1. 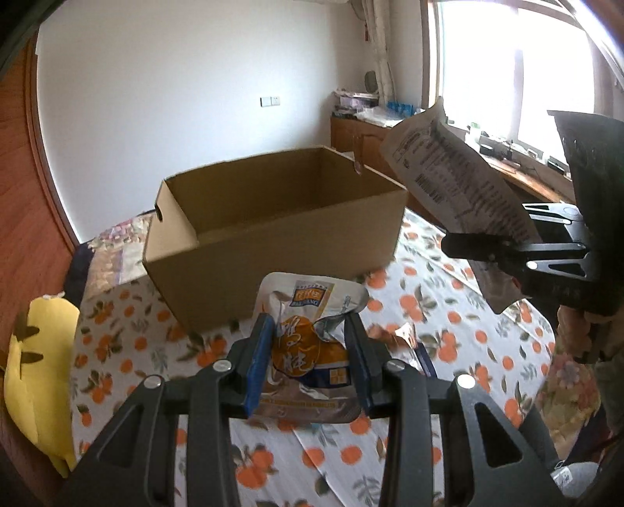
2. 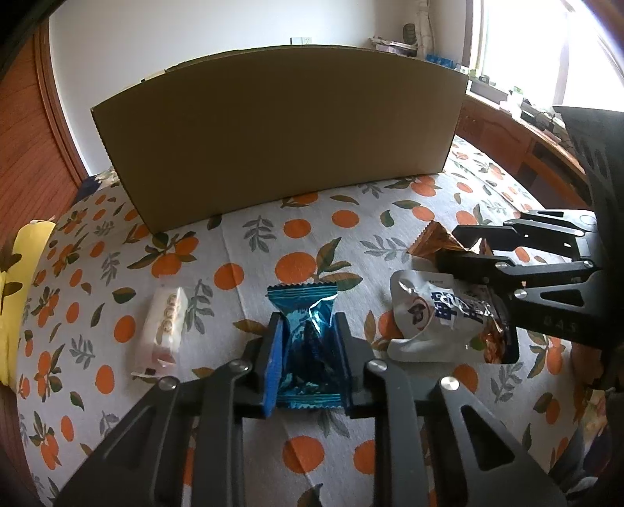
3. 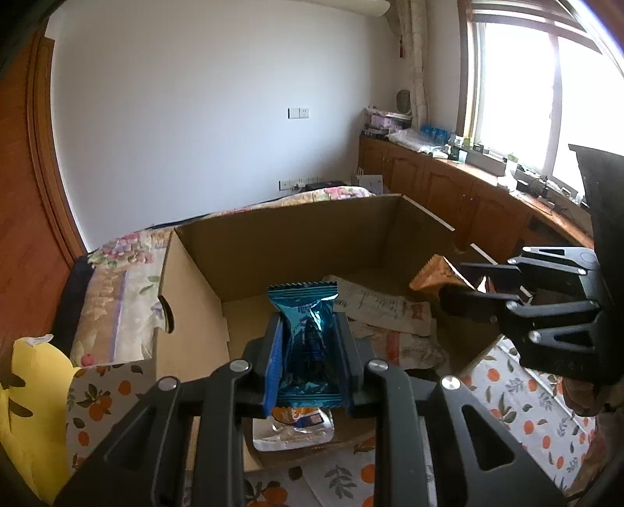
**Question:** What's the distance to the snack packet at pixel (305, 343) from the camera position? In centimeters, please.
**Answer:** 10.8 centimeters

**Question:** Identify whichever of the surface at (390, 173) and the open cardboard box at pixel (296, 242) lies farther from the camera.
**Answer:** The surface at (390, 173)

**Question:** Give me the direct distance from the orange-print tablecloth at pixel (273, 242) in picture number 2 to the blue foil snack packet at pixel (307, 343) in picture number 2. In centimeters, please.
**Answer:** 8.2 centimeters

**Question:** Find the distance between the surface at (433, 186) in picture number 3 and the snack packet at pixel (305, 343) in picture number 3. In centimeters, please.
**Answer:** 160.5 centimeters

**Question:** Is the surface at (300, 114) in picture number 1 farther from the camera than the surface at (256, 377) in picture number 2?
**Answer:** Yes

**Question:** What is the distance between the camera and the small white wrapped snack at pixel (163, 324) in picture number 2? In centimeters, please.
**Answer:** 11.1 centimeters

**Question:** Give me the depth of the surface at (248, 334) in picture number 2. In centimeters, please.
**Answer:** 12.5 centimeters

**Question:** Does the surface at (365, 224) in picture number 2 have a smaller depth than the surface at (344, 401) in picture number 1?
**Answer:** No

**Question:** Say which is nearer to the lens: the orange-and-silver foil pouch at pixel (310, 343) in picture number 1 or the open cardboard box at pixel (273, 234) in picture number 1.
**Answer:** The orange-and-silver foil pouch

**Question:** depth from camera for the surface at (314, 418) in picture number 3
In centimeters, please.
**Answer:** 16.8 centimeters

